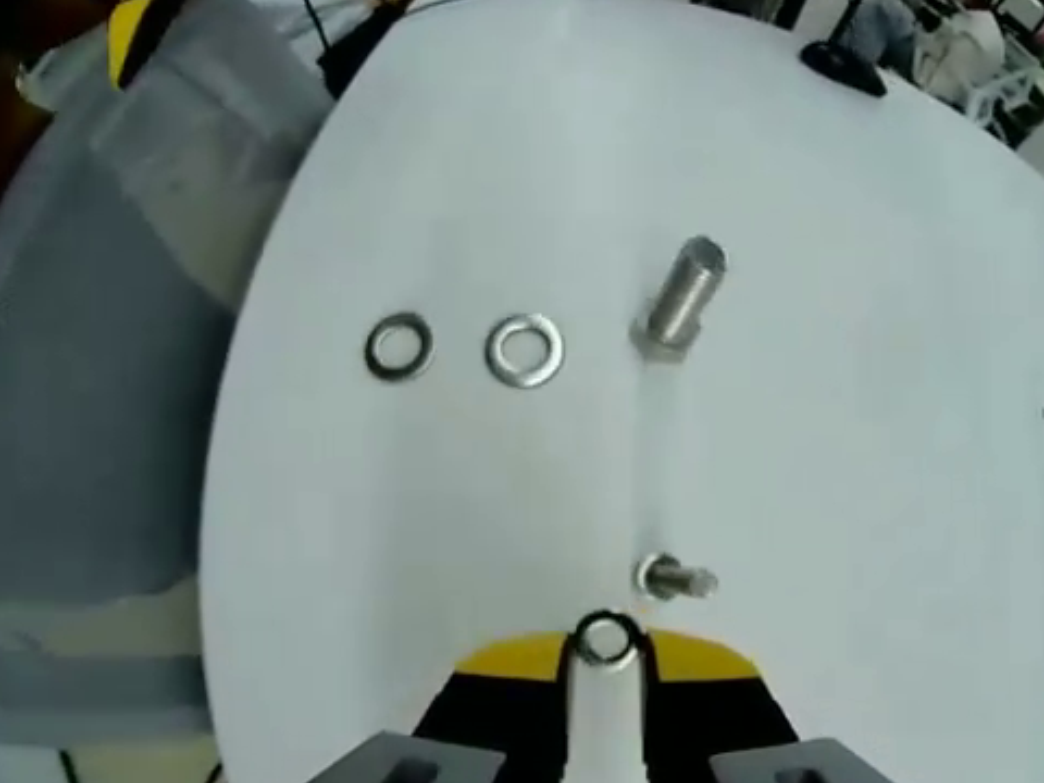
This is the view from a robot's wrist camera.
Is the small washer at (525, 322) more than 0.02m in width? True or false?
true

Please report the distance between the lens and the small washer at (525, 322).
approx. 0.209m

